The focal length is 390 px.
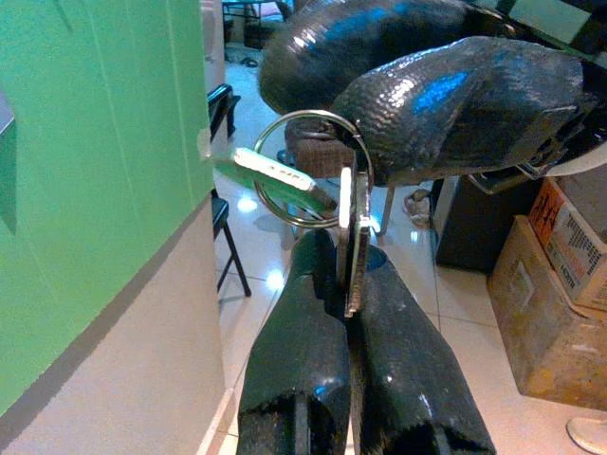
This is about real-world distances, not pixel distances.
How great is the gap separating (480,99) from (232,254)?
1.11 metres

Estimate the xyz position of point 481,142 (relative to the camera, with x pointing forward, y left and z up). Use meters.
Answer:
(0.087, -0.039, 0.020)

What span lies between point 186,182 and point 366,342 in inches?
19.64

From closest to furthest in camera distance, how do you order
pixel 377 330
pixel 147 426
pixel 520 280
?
pixel 377 330, pixel 147 426, pixel 520 280

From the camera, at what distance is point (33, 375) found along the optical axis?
1.043 ft

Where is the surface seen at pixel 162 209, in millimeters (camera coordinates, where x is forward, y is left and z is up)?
(472, 180, 27)

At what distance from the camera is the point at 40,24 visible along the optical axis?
270mm

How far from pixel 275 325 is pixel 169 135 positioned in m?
0.45

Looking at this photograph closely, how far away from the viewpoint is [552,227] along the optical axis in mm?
1031

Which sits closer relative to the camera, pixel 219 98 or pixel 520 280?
pixel 219 98

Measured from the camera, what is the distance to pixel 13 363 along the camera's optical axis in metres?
0.30

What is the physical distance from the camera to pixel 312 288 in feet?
0.23

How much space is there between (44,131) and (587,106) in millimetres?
332

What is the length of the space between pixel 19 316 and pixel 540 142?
35.2cm

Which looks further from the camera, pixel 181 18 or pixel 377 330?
pixel 181 18

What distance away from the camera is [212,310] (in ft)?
2.46

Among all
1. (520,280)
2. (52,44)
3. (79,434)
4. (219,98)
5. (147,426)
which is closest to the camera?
(52,44)

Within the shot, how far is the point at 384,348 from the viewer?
0.205 feet

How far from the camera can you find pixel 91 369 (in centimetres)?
40.9

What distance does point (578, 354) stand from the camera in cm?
90.5

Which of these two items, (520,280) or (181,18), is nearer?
(181,18)

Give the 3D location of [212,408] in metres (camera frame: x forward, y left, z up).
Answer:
(0.834, 0.209, -0.379)
